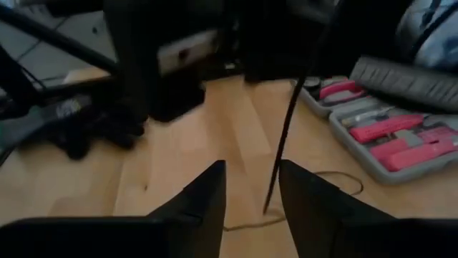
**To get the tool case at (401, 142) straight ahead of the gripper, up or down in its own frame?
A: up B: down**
B

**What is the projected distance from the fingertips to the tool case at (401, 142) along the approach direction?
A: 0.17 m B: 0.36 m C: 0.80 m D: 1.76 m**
A

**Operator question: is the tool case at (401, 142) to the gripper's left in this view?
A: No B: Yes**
A

